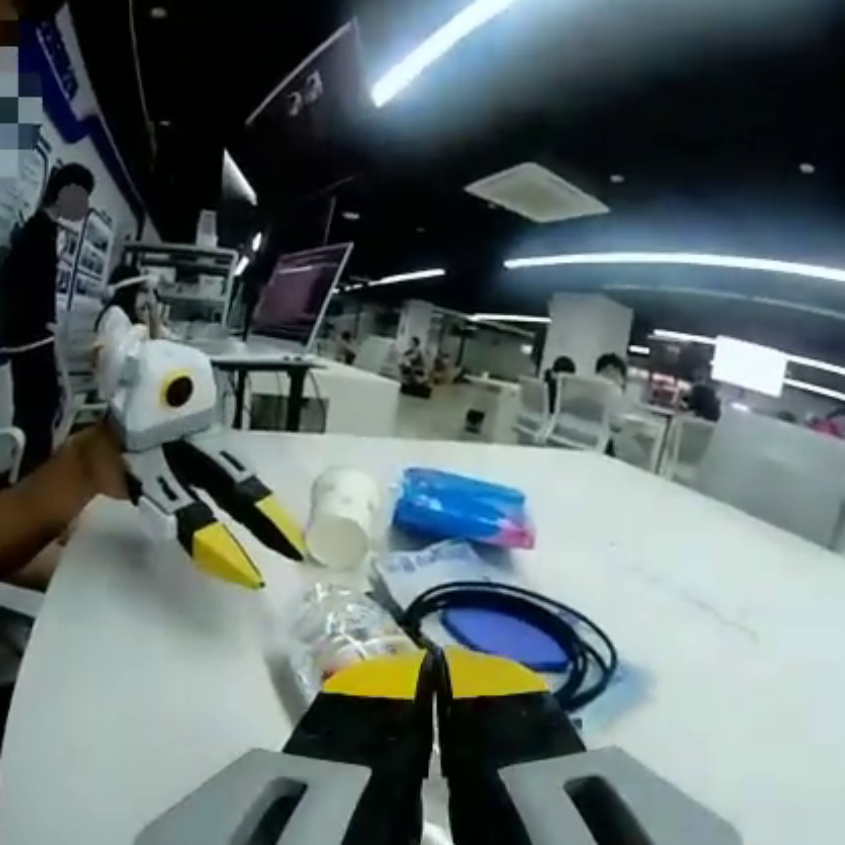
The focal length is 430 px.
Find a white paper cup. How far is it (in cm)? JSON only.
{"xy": [340, 522], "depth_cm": 33.8}
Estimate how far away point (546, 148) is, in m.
2.431
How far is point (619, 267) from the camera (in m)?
4.509
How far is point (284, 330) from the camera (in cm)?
85.3
